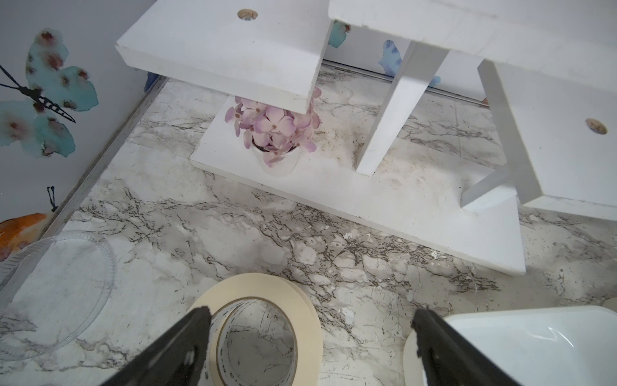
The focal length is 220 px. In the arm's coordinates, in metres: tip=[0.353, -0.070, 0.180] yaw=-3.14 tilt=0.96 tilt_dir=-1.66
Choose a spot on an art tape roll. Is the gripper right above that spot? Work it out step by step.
Art tape roll: at (232, 294)
Going straight down, the gripper lands at: (296, 318)
Error right in the image ≈ -0.055 m
Error up in the image ≈ 0.017 m
Image right, in the arm's axes = (cos(yaw), sin(yaw)) = (cos(-3.14), sin(-3.14)) = (-1.000, -0.002)
Image up, in the arm's axes = (-sin(yaw), cos(yaw)) = (0.002, -1.000)
Move = error right × image right + error up × image up = -0.055 × (-1.000, -0.002) + 0.017 × (0.002, -1.000) = (0.055, -0.017) m
Target = tip + move = (0.353, -0.070) + (0.055, -0.017) = (0.408, -0.087) m
Length of the move = √(0.055² + (-0.017)²) = 0.058 m
Lined up (within 0.02 m)? 0.058 ≥ 0.02, so no
